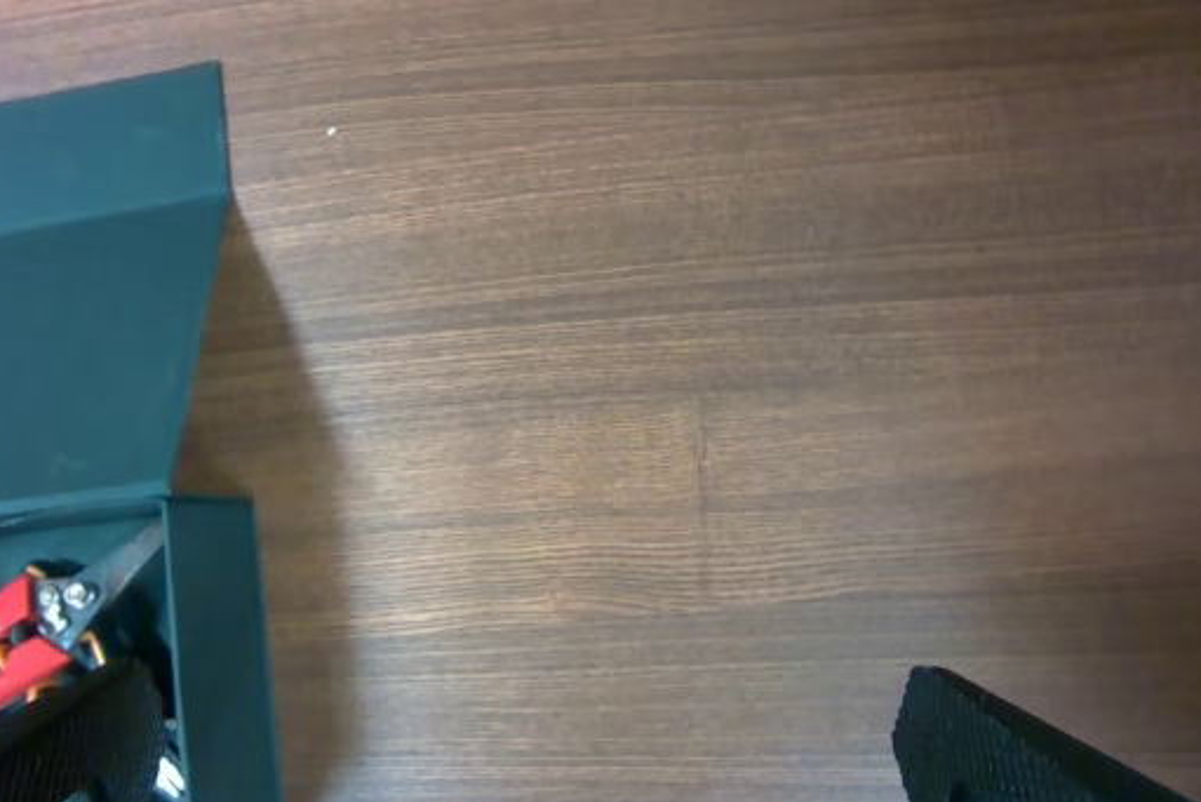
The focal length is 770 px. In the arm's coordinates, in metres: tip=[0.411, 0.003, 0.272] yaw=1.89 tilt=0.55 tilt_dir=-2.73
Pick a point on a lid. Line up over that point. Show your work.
Lid: pixel (3, 398)
Spot straight below the gripper: (565, 560)
Offset right in the picture ≈ -0.261 m
Offset up in the picture ≈ 0.074 m
Picture right, in the arm's axes = (cos(yaw), sin(yaw)) = (cos(1.89), sin(1.89)) = (-0.314, 0.949)
Picture up, in the arm's axes = (-sin(yaw), cos(yaw)) = (-0.949, -0.314)
Move = offset right · picture right + offset up · picture up = -0.261 · (-0.314, 0.949) + 0.074 · (-0.949, -0.314) = (0.012, -0.271) m
Target = tip + move = (0.411, 0.003) + (0.012, -0.271) = (0.423, -0.268) m
Distance to move = √(0.012² + (-0.271)²) = 0.271 m
Lined up to begin with (within 0.02 m)? 0.271 ≥ 0.02, so no
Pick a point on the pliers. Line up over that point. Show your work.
Pliers: pixel (50, 607)
Spot straight below the gripper: (565, 560)
Offset right in the picture ≈ -0.241 m
Offset up in the picture ≈ -0.024 m
Picture right, in the arm's axes = (cos(yaw), sin(yaw)) = (cos(1.89), sin(1.89)) = (-0.314, 0.949)
Picture up, in the arm's axes = (-sin(yaw), cos(yaw)) = (-0.949, -0.314)
Move = offset right · picture right + offset up · picture up = -0.241 · (-0.314, 0.949) + (-0.024) · (-0.949, -0.314) = (0.098, -0.221) m
Target = tip + move = (0.411, 0.003) + (0.098, -0.221) = (0.509, -0.218) m
Distance to move = √(0.098² + (-0.221)²) = 0.242 m
Lined up to begin with (within 0.02 m)? 0.242 ≥ 0.02, so no
